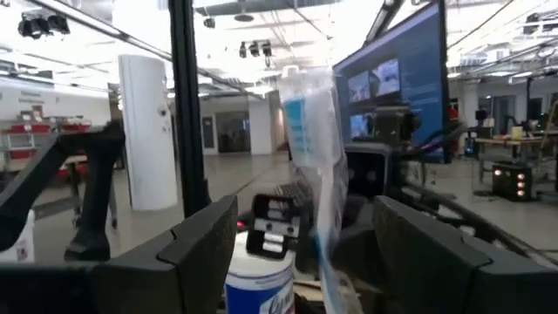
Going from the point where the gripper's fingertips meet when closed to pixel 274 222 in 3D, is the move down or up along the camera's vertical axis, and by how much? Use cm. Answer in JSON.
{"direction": "down", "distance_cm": 4.0}

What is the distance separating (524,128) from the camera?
4195 mm

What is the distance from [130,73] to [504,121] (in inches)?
236.77

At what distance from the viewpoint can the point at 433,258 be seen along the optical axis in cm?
7.1

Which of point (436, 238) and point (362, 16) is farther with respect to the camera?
point (362, 16)

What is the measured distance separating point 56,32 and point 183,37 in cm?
497.0

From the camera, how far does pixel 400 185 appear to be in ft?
0.829

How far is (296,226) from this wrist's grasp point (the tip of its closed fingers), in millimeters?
146

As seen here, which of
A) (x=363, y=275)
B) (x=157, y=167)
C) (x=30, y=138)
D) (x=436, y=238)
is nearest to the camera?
(x=436, y=238)

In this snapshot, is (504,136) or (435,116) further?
(504,136)

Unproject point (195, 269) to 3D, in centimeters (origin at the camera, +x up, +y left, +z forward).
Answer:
(-2.7, 2.0, 6.7)

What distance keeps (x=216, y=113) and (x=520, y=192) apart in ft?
16.658

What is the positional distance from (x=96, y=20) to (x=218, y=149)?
9.275 feet

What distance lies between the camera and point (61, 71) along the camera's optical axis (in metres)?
4.904

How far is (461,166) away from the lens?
546.3cm

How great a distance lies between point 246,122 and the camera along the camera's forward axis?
5595mm

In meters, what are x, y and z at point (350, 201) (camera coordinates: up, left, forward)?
(-0.036, -0.058, 0.234)

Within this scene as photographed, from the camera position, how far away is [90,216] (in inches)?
24.13

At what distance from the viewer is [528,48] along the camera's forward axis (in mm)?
4619

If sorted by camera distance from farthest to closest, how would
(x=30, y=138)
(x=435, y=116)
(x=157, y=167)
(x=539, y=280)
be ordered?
(x=30, y=138), (x=157, y=167), (x=435, y=116), (x=539, y=280)

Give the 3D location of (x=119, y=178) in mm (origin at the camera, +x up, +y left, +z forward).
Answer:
(-393, 3082, 5422)

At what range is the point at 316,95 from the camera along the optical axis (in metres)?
0.128

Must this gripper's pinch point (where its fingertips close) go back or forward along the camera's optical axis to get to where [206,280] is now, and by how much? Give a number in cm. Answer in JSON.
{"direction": "back", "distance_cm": 3.4}

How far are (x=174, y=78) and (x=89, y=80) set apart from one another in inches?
228.80

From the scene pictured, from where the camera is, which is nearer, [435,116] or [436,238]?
[436,238]

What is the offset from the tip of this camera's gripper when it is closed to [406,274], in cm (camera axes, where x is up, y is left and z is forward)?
(-1.6, -2.7, -2.6)

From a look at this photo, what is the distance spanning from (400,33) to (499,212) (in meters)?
3.757
